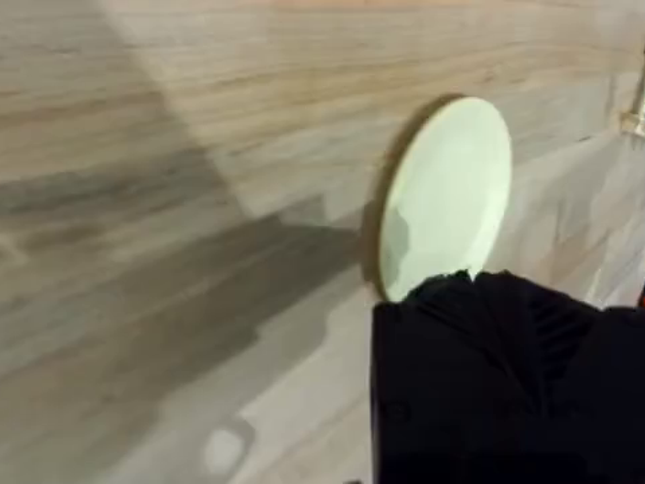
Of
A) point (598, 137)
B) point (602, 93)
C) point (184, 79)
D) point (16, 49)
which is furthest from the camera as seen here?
point (598, 137)

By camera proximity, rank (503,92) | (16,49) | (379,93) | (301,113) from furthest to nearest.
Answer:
(503,92), (379,93), (301,113), (16,49)

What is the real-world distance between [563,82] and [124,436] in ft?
1.045

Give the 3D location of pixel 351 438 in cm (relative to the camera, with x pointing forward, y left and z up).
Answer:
(25.4, -1.5, -10.3)

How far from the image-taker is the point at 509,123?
277 mm

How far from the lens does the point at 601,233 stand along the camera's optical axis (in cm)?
49.9

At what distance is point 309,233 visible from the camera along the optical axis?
187 millimetres

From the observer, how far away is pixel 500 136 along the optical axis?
0.261 metres

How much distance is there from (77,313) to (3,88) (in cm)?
5.7

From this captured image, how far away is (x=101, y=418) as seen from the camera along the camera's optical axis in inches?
5.80

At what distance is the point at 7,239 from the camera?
118 mm

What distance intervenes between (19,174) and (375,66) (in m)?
0.124

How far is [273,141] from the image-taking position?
163 mm

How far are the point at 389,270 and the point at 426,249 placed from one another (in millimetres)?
31

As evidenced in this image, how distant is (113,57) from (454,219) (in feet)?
0.613

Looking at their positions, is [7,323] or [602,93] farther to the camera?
[602,93]

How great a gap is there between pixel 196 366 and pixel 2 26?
10.8cm

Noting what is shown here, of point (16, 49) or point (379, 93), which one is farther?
point (379, 93)

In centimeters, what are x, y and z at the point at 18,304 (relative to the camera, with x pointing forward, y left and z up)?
(12.3, 7.2, -1.5)

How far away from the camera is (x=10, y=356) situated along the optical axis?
125 millimetres

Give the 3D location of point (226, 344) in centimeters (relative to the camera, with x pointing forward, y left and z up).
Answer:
(17.3, 3.3, -3.6)

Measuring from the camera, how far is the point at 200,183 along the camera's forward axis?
148mm

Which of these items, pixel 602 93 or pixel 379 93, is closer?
pixel 379 93
